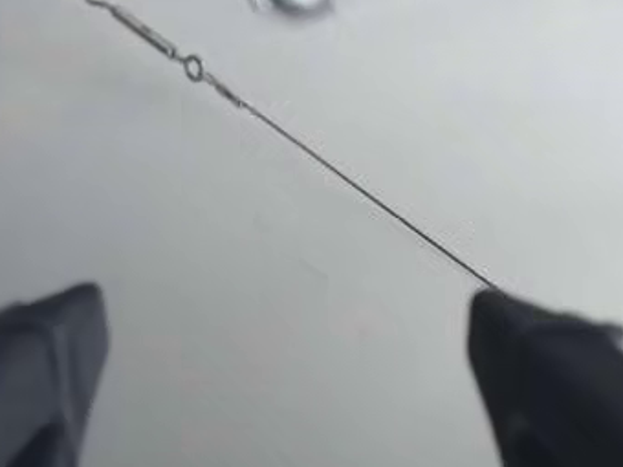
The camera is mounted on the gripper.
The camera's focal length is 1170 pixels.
In this image, the depth of the point at (99, 88) is roughly 80.9cm.
The distance from the point at (339, 376) to the point at (99, 88) is 28.0cm.
From the viewpoint of this photo, the point at (277, 145) is 78.9cm away.
Comparing how far the point at (103, 451) and the point at (286, 220) are from the camera, the farther is the point at (286, 220).
The vector from the point at (552, 66) to the point at (286, 220) has a length of 24.8cm.
Relative to the camera, the point at (339, 376) sits at a depth of 67.1cm.
The point at (585, 41) has a depth from the camera of 88.0cm.
Looking through the camera, the point at (552, 66) is about 85.9cm away.
